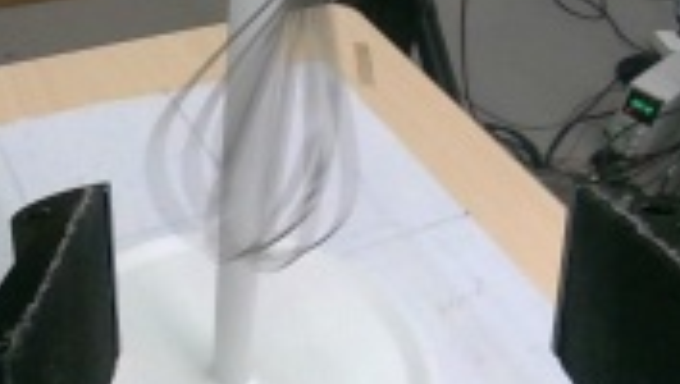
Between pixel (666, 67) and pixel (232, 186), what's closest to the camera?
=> Pixel (232, 186).
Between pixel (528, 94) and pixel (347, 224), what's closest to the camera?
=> Pixel (347, 224).
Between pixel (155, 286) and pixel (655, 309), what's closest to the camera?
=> Pixel (655, 309).
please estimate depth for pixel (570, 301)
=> 10.6 cm.
